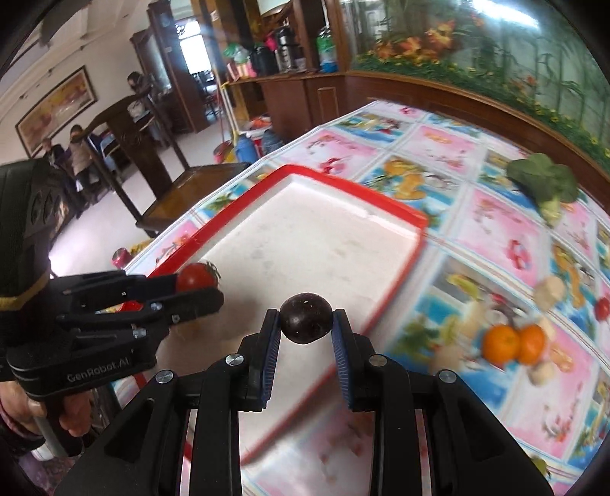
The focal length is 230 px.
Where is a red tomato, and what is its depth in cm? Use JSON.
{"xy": [195, 276], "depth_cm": 14.8}
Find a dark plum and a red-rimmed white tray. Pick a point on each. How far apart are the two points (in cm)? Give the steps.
Dark plum: pixel (305, 316), depth ~ 11.0 cm
Red-rimmed white tray: pixel (305, 229), depth ~ 25.5 cm
Offset in the image plane ~ 5.6 cm
Depth offset = 25.5 - 11.0 = 14.5 cm
Total distance = sqrt(offset in the image plane**2 + depth offset**2) = sqrt(5.6**2 + 14.5**2) = 15.5 cm
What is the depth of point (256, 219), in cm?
28.0
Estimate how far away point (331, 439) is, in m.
0.129
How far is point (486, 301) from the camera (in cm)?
16.7
